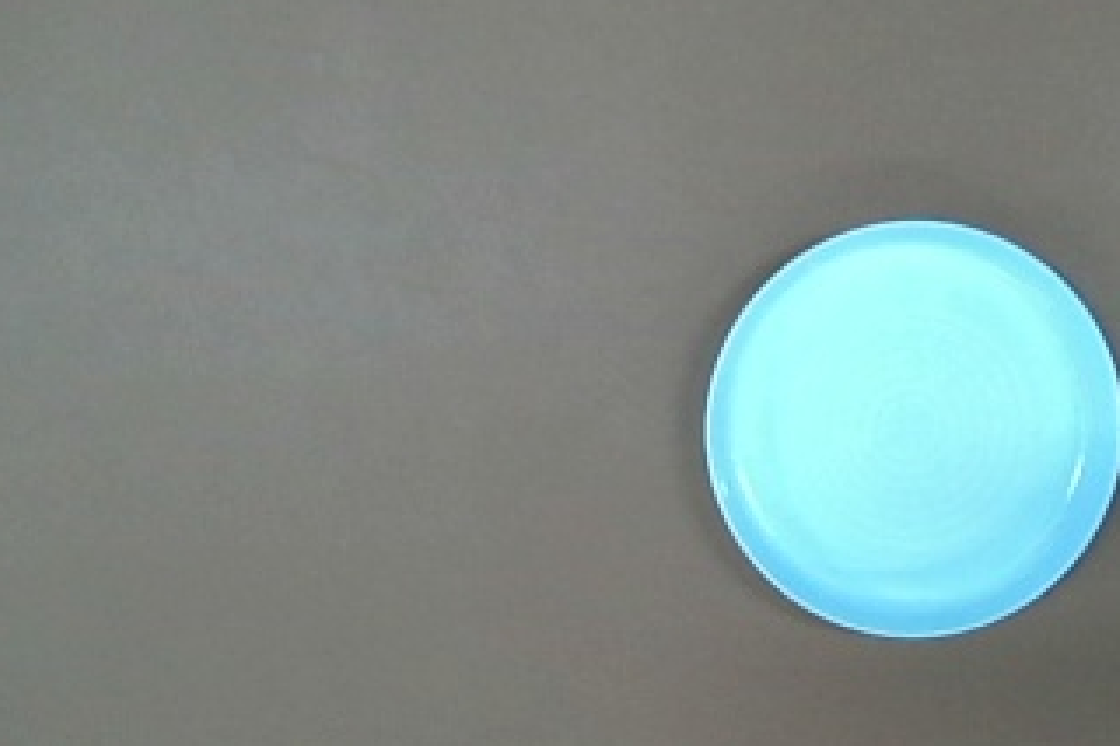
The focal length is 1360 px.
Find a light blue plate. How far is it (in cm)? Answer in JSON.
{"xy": [915, 394], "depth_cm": 61.6}
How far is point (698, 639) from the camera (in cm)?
62.6
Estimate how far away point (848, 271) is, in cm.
61.1
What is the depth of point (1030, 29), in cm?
61.2
